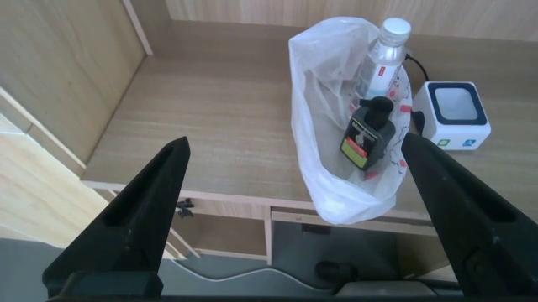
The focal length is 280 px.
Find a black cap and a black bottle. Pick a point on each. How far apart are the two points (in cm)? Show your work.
Black cap: pixel (380, 105), depth ≈ 37.3 cm
Black bottle: pixel (371, 131), depth ≈ 39.9 cm
Difference across the image ≈ 3.3 cm
Depth difference = 39.9 - 37.3 = 2.6 cm
Total distance = √(difference across the image² + depth difference²) = √(3.3² + 2.6²) = 4.2 cm
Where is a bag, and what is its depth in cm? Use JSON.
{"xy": [351, 192], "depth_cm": 35.3}
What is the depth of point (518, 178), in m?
0.466
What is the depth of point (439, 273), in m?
0.840
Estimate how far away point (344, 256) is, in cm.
105.9
